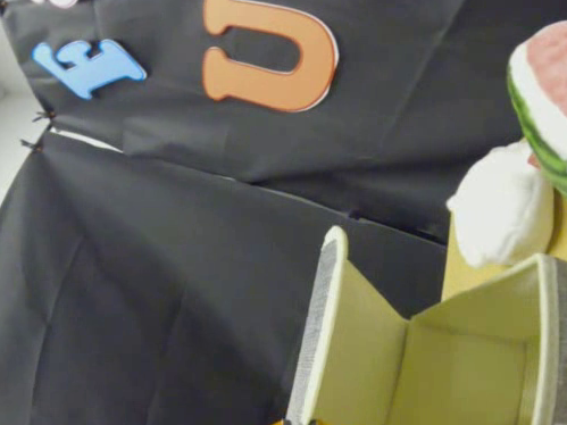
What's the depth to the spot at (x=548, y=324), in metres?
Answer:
It's roughly 0.124 m from the lens.
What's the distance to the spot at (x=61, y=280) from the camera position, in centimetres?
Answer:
I'd say 97.4 cm.
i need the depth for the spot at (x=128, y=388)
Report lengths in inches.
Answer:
Maybe 33.5 in.
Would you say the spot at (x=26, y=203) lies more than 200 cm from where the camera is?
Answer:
Nope
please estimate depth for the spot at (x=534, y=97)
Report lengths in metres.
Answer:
Its depth is about 0.267 m.
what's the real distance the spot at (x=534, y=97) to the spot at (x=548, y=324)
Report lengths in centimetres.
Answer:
roughly 26.1 cm
